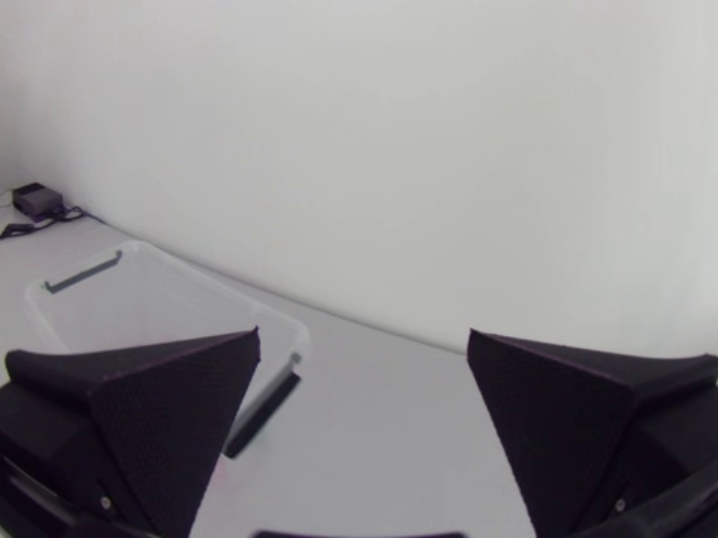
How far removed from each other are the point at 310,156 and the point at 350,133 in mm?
80

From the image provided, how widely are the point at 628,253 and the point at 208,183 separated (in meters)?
0.808

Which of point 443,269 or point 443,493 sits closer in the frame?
point 443,493

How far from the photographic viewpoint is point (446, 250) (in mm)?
555

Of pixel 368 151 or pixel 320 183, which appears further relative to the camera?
pixel 320 183

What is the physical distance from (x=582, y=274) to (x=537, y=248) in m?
0.106

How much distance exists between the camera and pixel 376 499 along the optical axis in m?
0.329

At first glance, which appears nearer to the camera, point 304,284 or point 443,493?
point 443,493

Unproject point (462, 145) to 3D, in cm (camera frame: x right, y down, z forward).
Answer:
(15.9, -18.8, 48.1)

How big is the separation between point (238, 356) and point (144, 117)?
75.3 cm

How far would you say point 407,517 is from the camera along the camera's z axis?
0.312 m

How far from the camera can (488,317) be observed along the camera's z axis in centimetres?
58.7

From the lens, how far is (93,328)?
1.081 ft

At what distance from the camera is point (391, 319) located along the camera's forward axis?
2.084 ft

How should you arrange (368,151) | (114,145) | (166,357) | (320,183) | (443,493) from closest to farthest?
1. (166,357)
2. (443,493)
3. (368,151)
4. (320,183)
5. (114,145)

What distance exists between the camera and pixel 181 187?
24.85 inches

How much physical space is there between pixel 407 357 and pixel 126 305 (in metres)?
0.454

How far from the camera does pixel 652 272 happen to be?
46.8cm

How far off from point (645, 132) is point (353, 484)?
0.681m

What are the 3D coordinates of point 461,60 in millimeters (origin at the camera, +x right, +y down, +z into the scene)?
(153, -312, 425)

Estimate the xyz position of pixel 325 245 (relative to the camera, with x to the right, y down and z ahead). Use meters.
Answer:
(-0.060, -0.041, 0.605)

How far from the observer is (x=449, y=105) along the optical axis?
1.507 feet

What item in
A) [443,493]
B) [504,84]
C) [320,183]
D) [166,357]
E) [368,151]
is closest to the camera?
[166,357]
